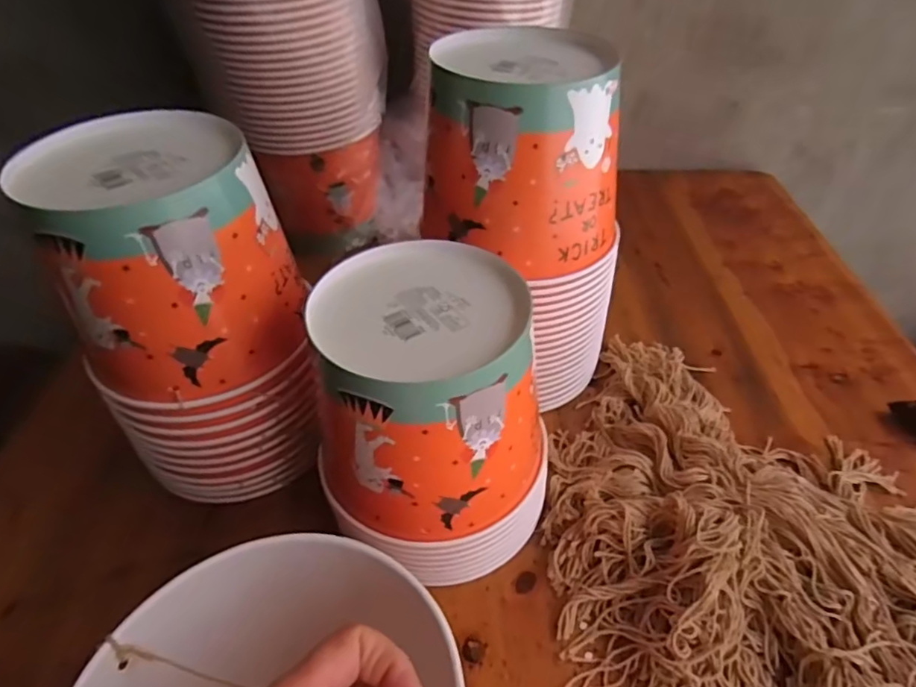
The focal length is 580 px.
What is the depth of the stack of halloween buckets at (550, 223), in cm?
48.0
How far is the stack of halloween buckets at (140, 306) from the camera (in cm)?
41.7
